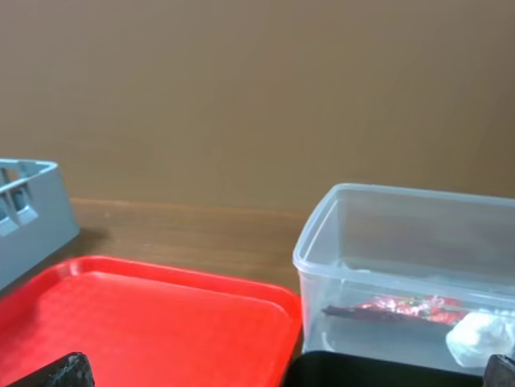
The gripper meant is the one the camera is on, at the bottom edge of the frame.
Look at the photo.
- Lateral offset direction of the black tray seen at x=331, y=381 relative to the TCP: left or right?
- Looks like right.
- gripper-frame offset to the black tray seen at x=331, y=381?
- Move 3.3 cm right, 16.5 cm down and 15.9 cm forward.
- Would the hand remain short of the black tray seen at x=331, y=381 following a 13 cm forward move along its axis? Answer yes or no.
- yes
